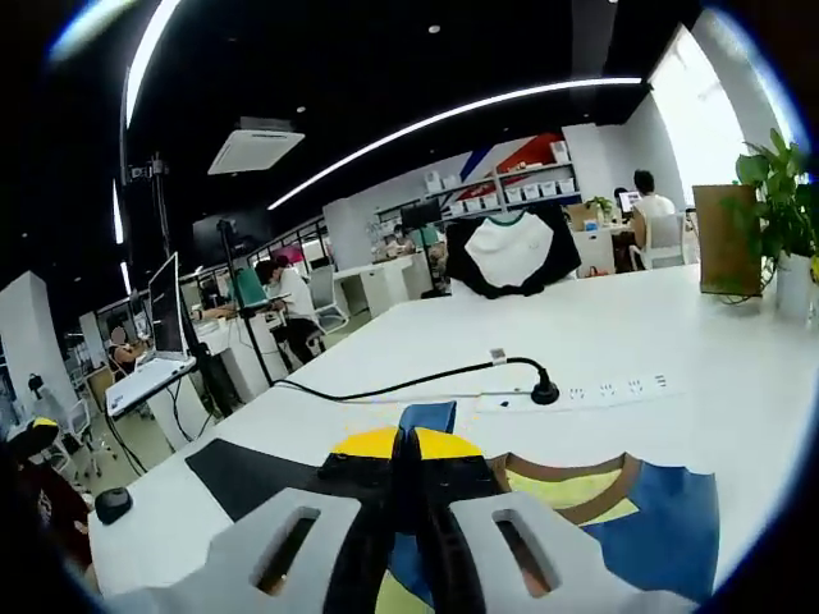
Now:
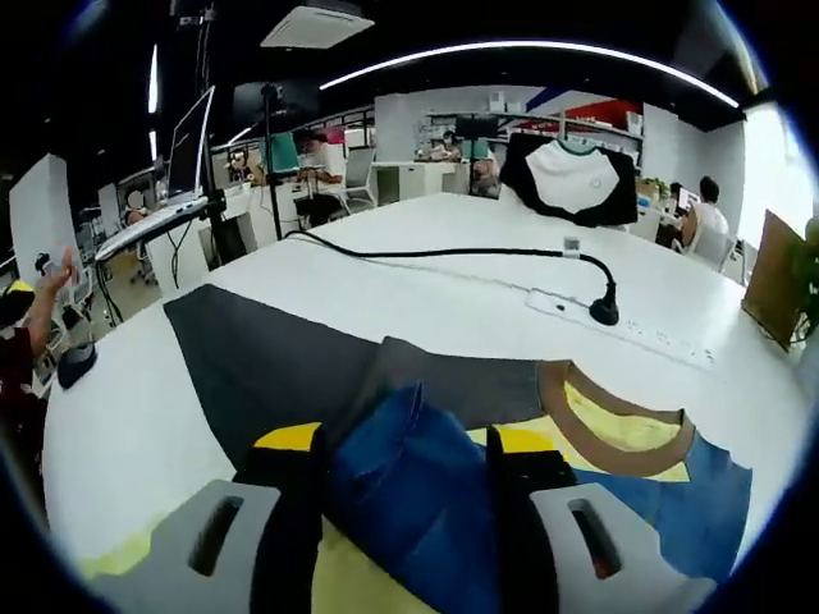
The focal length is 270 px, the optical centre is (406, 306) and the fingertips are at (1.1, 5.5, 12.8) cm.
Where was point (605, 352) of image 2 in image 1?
[550, 428]
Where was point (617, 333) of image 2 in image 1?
[560, 407]
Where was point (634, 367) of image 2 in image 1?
[575, 433]
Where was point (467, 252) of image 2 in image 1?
[419, 382]
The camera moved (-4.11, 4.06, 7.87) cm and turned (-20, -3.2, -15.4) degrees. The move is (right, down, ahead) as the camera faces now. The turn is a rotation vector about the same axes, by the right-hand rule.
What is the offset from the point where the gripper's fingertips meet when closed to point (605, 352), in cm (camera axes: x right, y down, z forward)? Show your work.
Match in image 1: (550, 428)
Lens distortion: too large to triangulate
Depth by eye ≈ 19.0 cm
Right of the camera ≈ 17.8 cm
Down from the camera ≈ 4.1 cm
From the fingertips = (right, down, depth) − fingertips = (17.8, 4.1, 19.0) − (1.1, 5.5, 12.8) = (16.7, -1.4, 6.2) cm
Would the fingertips close on that exact spot? no
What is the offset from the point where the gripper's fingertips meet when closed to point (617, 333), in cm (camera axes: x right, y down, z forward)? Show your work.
Match in image 1: (560, 407)
Lens distortion: too large to triangulate
Depth by eye ≈ 21.0 cm
Right of the camera ≈ 21.2 cm
Down from the camera ≈ 2.7 cm
From the fingertips = (right, down, depth) − fingertips = (21.2, 2.7, 21.0) − (1.1, 5.5, 12.8) = (20.1, -2.8, 8.2) cm
Would the fingertips close on that exact spot? no
